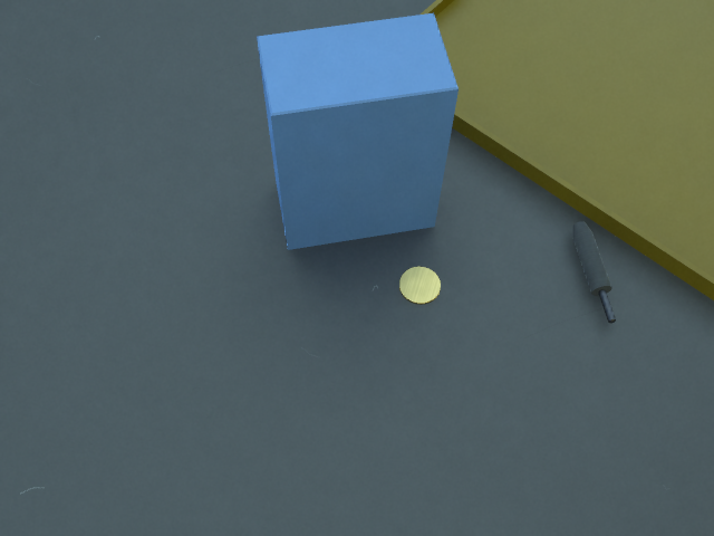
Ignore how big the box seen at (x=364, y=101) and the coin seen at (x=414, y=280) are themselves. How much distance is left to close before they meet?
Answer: 2.3 centimetres
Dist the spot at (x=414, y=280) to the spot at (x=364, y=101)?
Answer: 11.7 centimetres
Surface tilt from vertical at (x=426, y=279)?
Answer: 90 degrees
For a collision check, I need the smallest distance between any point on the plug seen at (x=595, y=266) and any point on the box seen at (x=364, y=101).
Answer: 7.4 centimetres
